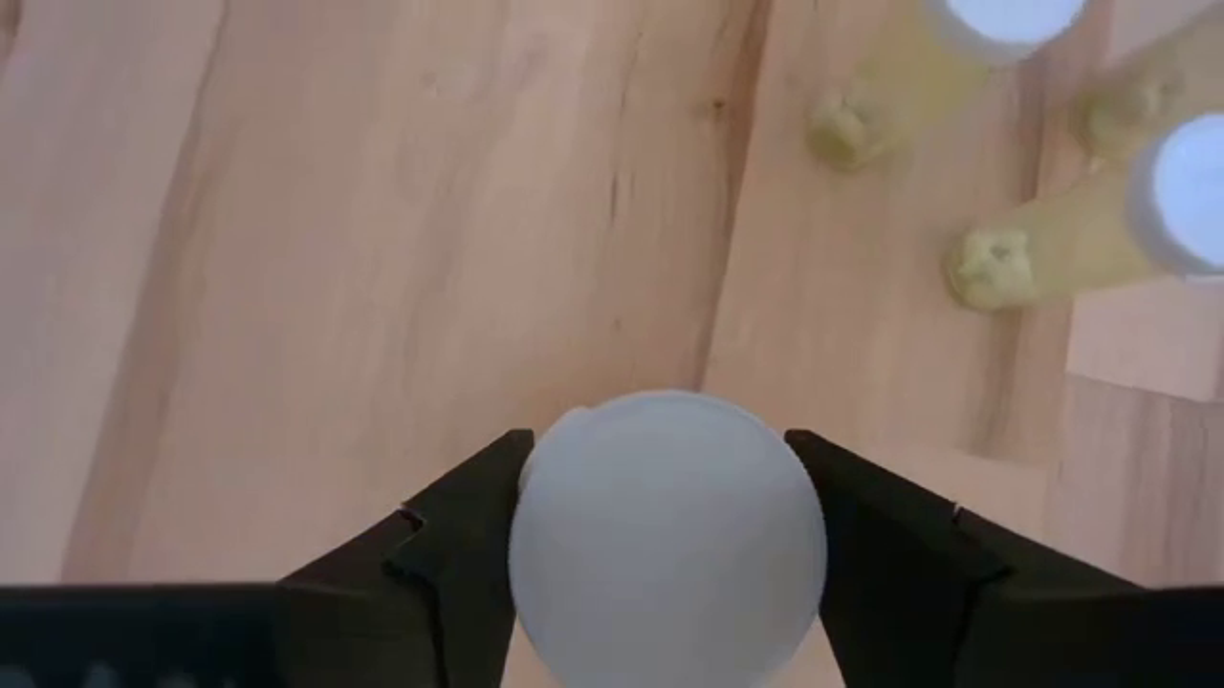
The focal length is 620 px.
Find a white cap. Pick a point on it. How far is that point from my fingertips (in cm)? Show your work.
Where the fingertips would meet: pixel (671, 454), depth ≈ 10.9 cm
White cap: pixel (1175, 199), depth ≈ 10.0 cm
Forward = object depth − fingertip depth = 10.0 − 10.9 = -0.9 cm
Right of the fingertips ≈ 8.2 cm
Down from the fingertips ≈ -4.3 cm
Distance = √(forward² + right² + down²) = √((-0.9)² + 8.2² + (-4.3)²) = 9.3 cm
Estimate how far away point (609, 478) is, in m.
0.099
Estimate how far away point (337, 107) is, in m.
0.155
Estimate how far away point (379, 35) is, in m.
0.157
